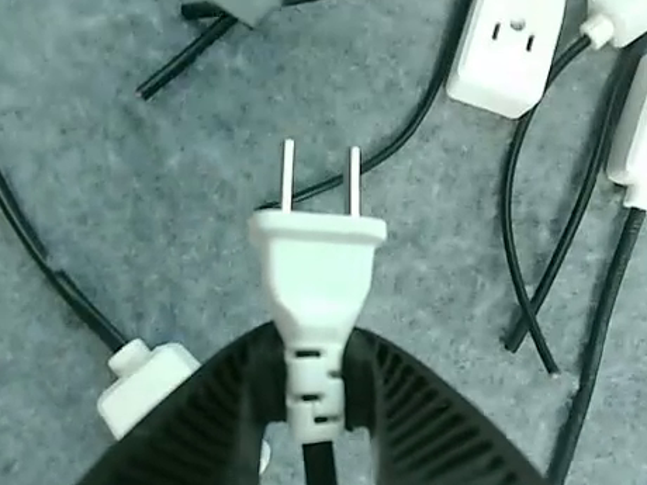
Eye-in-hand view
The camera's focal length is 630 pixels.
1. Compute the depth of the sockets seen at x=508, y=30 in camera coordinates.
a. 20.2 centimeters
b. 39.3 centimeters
a
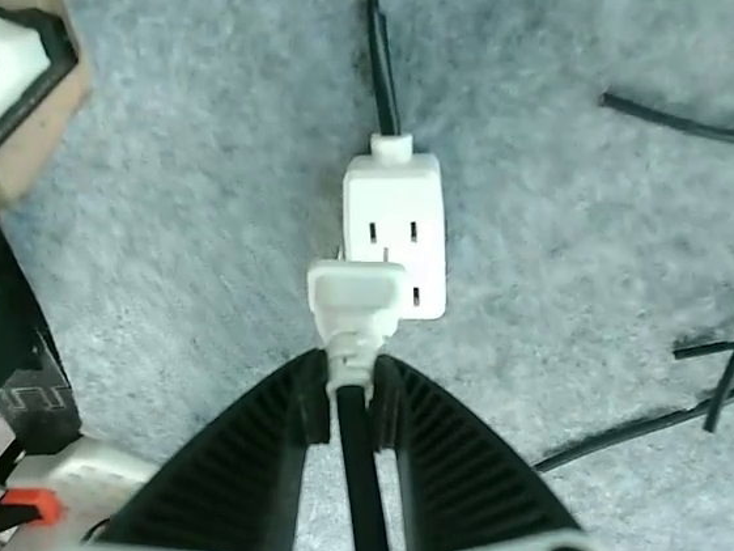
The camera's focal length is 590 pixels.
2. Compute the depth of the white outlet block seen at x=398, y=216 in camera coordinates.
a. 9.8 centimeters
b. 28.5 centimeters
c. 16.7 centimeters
c
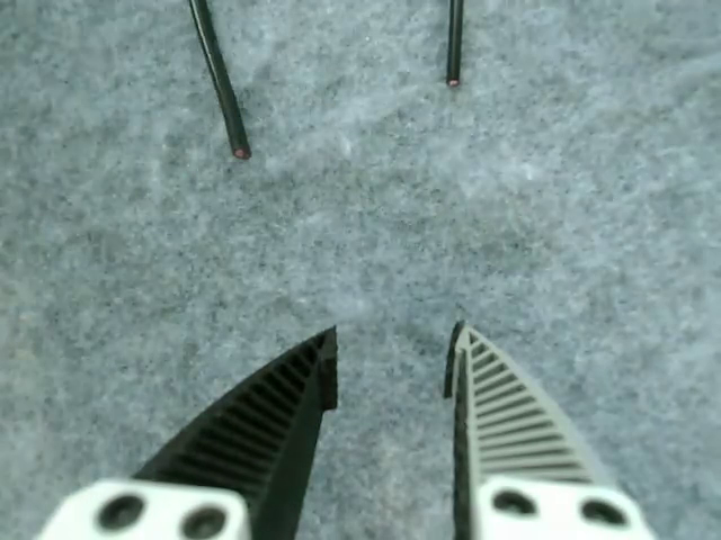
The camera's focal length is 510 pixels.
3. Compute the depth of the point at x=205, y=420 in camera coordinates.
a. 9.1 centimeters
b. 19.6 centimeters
a
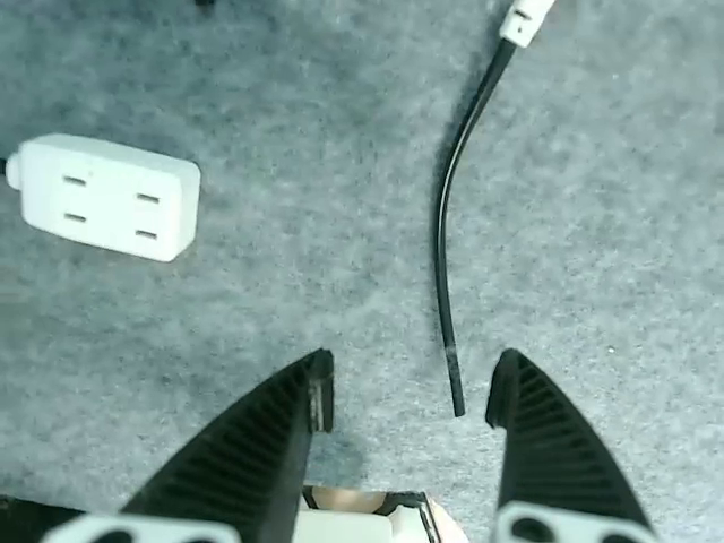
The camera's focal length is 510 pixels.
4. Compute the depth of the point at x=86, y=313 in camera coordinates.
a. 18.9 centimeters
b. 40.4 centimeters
a
